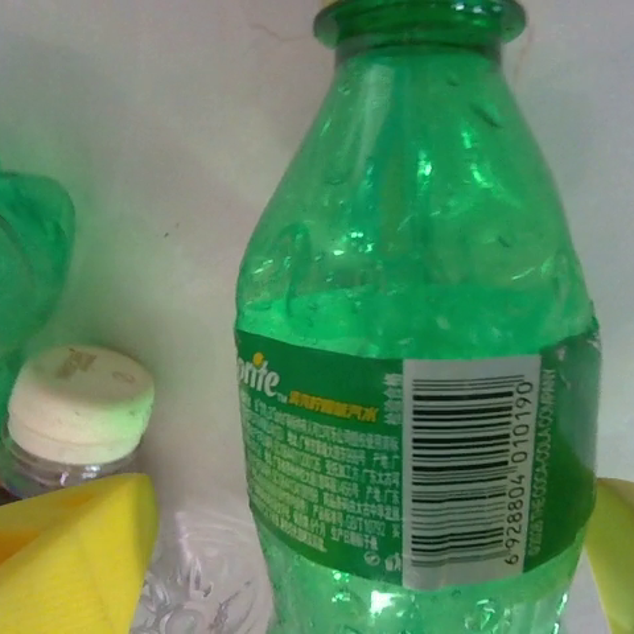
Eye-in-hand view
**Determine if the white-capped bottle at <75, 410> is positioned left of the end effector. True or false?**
True

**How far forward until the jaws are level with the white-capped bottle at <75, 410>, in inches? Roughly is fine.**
1 in more.

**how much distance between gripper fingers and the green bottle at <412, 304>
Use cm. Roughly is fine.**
I estimate 4 cm.

